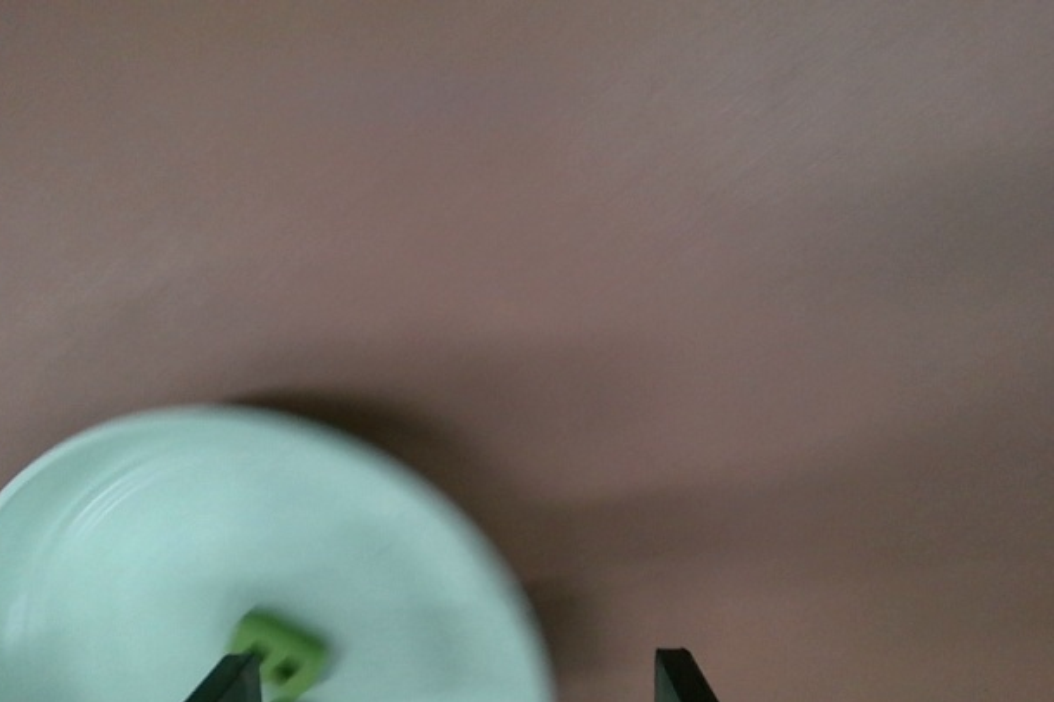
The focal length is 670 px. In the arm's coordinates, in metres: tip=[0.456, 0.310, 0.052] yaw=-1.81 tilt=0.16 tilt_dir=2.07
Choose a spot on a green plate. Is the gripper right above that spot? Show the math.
Green plate: pixel (154, 519)
Spot straight below the gripper: (485, 572)
Error right in the image ≈ -0.111 m
Error up in the image ≈ 0.014 m
Image right, in the arm's axes = (cos(yaw), sin(yaw)) = (cos(-1.81), sin(-1.81)) = (-0.237, -0.972)
Image up, in the arm's axes = (-sin(yaw), cos(yaw)) = (0.972, -0.237)
Move = error right × image right + error up × image up = -0.111 × (-0.237, -0.972) + 0.014 × (0.972, -0.237) = (0.040, 0.105) m
Goal = tip + move = (0.456, 0.310) + (0.040, 0.105) = (0.496, 0.415) m
Length of the move = √(0.040² + 0.105²) = 0.112 m
Lined up (within 0.02 m)? 0.112 ≥ 0.02, so no
